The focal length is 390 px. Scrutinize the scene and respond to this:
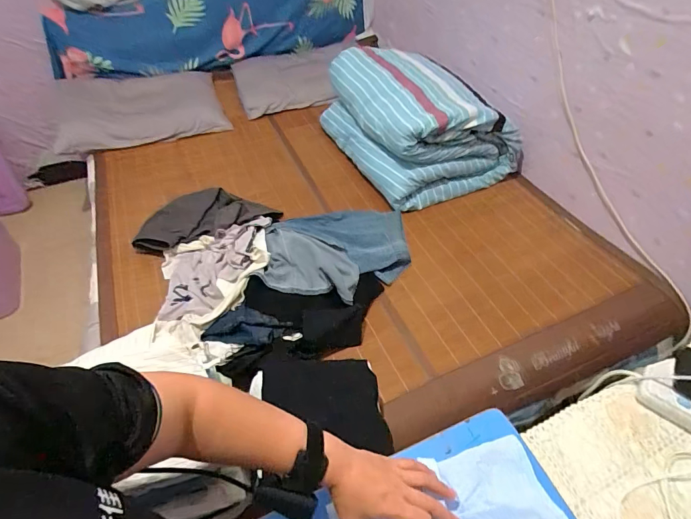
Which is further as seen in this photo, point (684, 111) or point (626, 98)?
point (626, 98)

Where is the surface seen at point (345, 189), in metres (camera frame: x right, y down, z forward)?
(-0.001, -0.278, 1.538)

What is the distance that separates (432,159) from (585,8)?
558mm

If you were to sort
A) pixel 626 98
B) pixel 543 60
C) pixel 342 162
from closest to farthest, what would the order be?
1. pixel 626 98
2. pixel 543 60
3. pixel 342 162

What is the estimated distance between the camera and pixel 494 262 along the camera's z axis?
123.6cm

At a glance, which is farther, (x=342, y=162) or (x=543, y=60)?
(x=342, y=162)

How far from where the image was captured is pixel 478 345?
1043mm

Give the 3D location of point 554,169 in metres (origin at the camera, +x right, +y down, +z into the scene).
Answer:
(0.726, -0.314, 1.358)

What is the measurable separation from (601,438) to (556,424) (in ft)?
0.20

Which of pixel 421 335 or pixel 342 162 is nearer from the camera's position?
pixel 421 335

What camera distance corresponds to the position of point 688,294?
3.517 feet

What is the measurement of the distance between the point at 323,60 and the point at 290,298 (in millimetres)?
1471

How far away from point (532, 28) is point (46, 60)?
2.00 meters

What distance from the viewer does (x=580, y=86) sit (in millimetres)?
1181

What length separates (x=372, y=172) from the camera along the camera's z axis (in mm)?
1430

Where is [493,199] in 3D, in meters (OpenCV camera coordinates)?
(0.541, -0.219, 1.425)

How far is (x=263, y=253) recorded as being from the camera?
1.05 m

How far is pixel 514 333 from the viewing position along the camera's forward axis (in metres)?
1.06

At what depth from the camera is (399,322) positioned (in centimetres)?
108.4

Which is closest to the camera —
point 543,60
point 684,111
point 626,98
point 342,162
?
point 684,111

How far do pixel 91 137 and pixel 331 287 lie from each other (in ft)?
4.39

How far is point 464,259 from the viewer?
1244 millimetres

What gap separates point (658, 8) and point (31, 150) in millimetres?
2592
